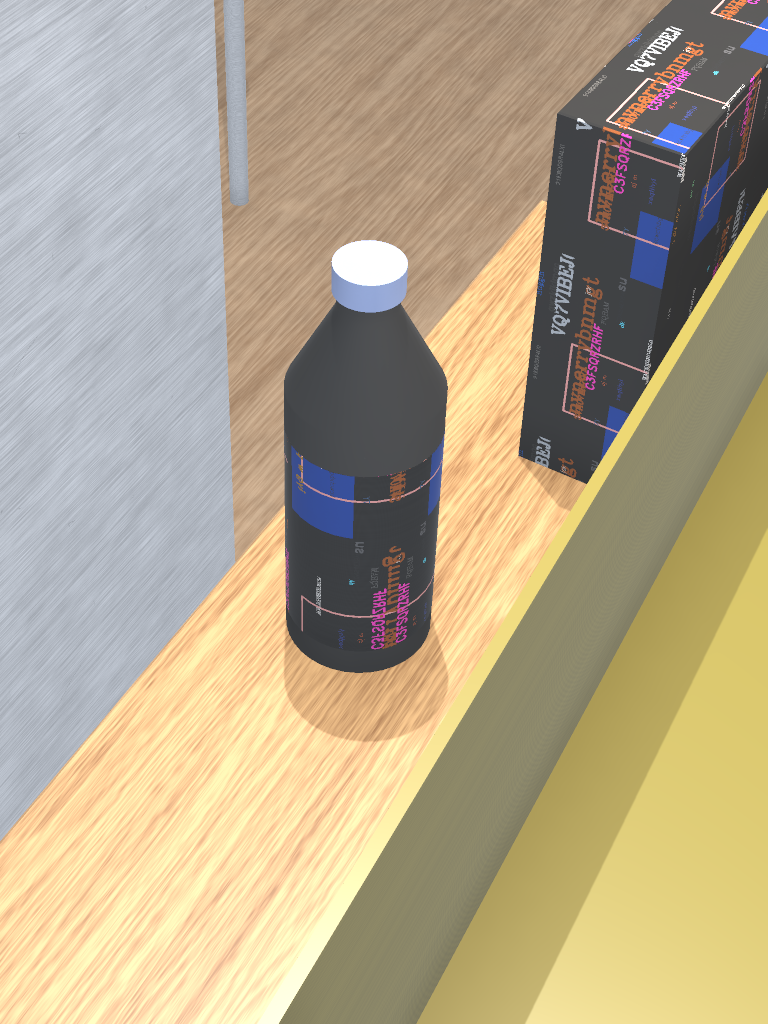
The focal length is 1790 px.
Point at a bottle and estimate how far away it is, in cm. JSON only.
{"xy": [363, 471], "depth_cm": 73.5}
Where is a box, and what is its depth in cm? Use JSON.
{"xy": [641, 217], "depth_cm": 79.9}
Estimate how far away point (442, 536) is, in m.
0.888
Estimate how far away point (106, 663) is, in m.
1.349
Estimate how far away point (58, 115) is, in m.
1.032
